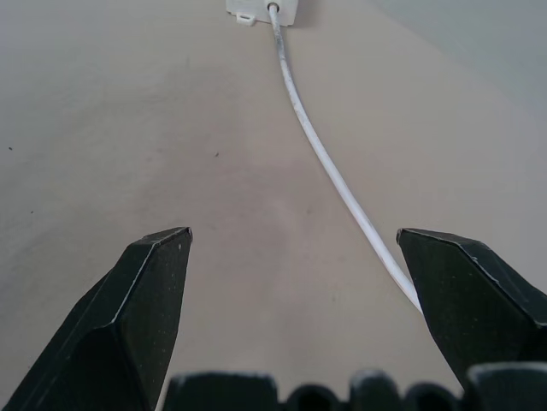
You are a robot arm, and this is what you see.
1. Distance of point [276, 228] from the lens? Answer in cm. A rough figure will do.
20
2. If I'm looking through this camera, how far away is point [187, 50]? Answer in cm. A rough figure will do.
26
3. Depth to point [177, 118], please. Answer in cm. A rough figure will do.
23
